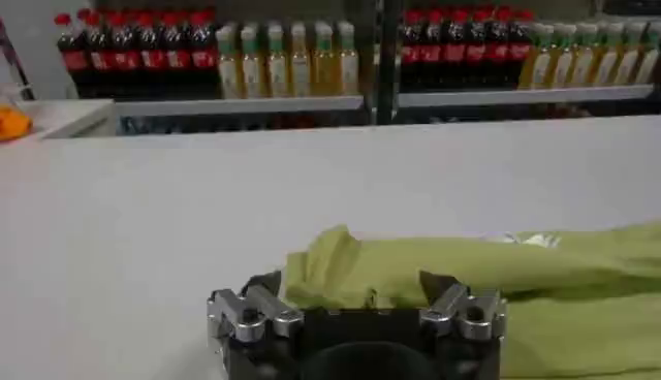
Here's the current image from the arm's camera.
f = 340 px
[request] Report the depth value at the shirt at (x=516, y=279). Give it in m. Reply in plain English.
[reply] From the viewpoint of this photo, the shirt at (x=516, y=279) is 0.225 m away.
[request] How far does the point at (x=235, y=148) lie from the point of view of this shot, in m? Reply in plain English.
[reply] The camera is separated from the point at (x=235, y=148) by 0.511 m.
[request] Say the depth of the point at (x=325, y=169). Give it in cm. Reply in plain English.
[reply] Measured from the camera, the point at (x=325, y=169) is 44.7 cm away.
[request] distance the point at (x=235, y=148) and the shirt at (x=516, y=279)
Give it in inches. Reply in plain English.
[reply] Between the point at (x=235, y=148) and the shirt at (x=516, y=279), the distance is 16.2 in.
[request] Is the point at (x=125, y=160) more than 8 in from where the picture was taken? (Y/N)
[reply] Y
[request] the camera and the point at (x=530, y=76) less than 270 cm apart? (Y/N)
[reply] Y
